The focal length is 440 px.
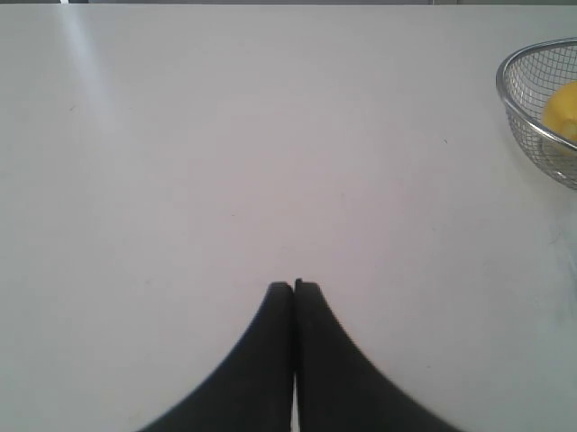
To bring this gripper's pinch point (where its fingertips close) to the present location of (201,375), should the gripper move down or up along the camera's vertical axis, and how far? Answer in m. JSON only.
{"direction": "down", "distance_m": 0.066}

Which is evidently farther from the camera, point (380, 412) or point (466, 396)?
point (466, 396)

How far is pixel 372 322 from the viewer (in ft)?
0.869

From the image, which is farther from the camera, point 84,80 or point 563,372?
point 84,80

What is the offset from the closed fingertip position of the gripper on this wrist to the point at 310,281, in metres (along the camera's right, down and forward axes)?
(0.014, 0.024, 0.169)

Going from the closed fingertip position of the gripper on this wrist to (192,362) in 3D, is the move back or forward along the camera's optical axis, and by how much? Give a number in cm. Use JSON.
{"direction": "forward", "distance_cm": 12.8}

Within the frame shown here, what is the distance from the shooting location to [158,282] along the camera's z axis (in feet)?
0.952

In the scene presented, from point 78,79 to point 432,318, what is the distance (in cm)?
43.6

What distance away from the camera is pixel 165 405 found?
230mm

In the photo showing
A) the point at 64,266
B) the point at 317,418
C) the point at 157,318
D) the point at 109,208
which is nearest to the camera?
the point at 317,418

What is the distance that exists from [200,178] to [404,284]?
184 millimetres

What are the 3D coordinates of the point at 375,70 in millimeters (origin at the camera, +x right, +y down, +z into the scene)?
(100, -142, 503)

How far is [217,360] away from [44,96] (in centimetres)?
36.1

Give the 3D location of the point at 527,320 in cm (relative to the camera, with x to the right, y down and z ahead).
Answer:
(14.3, 7.4, 26.6)

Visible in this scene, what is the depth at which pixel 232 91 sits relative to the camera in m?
0.472

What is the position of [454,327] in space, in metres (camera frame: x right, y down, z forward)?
(0.098, 0.077, 0.263)

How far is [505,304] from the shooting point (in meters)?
0.274

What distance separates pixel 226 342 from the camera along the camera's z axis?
10.10 inches

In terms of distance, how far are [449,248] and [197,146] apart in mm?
230

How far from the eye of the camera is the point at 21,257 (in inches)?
12.07

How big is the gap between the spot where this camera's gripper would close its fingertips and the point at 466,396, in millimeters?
161

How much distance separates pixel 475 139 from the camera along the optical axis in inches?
15.94

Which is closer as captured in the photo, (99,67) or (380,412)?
(380,412)

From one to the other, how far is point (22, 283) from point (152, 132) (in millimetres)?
179

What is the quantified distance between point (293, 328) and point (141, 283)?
0.222 meters

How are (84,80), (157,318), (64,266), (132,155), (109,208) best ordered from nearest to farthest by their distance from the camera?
(157,318) → (64,266) → (109,208) → (132,155) → (84,80)

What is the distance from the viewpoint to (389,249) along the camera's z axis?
12.13 inches
